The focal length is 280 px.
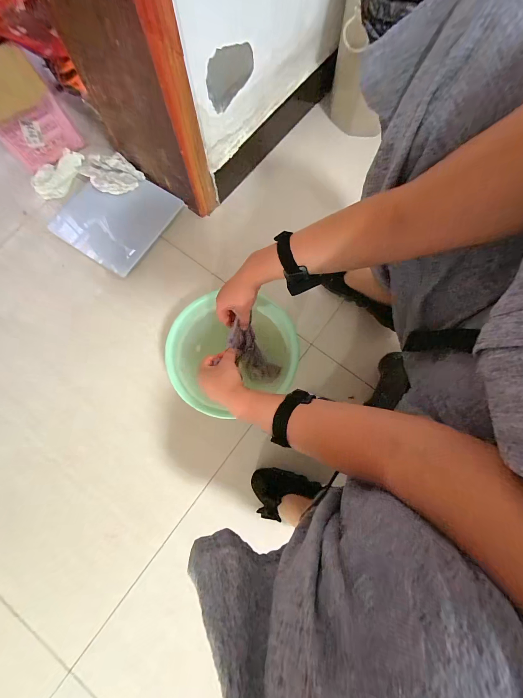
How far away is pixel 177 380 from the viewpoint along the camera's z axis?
0.537 m

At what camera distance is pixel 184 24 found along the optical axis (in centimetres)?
79.9

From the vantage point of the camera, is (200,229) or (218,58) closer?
(218,58)

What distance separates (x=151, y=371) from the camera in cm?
65.0

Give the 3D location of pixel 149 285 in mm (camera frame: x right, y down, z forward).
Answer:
(-278, -159, 692)

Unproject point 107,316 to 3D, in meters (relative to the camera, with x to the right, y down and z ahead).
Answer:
(-0.383, -0.080, 0.688)

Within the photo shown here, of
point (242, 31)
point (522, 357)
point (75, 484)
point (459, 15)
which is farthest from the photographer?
point (242, 31)

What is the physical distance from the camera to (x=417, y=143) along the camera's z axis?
0.305 metres

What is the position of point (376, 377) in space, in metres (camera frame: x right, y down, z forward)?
(0.269, 0.066, 0.647)

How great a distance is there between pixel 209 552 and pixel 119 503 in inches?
15.66

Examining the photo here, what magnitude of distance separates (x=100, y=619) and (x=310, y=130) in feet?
4.106

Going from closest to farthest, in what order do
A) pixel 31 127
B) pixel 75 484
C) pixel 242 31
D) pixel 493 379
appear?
pixel 493 379 < pixel 75 484 < pixel 31 127 < pixel 242 31

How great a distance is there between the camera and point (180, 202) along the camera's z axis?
2.402 ft

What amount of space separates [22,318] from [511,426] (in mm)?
929

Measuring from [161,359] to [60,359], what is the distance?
0.247 metres

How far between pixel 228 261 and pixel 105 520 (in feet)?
2.130

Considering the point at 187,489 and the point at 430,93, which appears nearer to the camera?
the point at 430,93

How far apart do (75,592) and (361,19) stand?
1.278m

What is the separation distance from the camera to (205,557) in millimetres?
299

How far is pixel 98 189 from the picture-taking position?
69.6 cm

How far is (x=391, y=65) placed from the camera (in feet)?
1.116

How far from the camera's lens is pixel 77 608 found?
1.731ft

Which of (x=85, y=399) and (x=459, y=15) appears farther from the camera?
(x=85, y=399)
